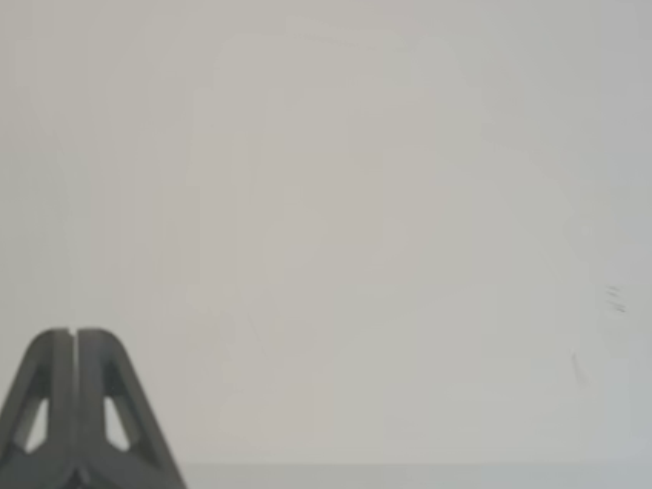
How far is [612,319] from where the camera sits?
2.245 feet

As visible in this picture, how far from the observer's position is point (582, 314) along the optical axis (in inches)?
26.57

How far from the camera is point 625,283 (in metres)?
0.67

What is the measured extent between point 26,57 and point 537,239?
0.40m

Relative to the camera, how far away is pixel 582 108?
58.8cm

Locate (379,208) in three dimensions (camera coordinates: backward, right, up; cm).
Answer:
(-59.6, 3.6, 2.6)

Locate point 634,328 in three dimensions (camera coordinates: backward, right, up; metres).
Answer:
(-0.692, 0.236, -0.069)

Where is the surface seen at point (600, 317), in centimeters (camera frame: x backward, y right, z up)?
(-68.0, 20.8, -5.9)

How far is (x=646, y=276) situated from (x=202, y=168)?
352 mm

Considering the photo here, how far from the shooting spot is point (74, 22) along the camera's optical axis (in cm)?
48.6

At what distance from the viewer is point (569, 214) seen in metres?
0.63

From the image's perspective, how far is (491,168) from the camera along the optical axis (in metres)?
0.60

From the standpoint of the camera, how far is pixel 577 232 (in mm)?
636

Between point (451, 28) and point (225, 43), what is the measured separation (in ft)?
0.48

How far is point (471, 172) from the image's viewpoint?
1.957 feet
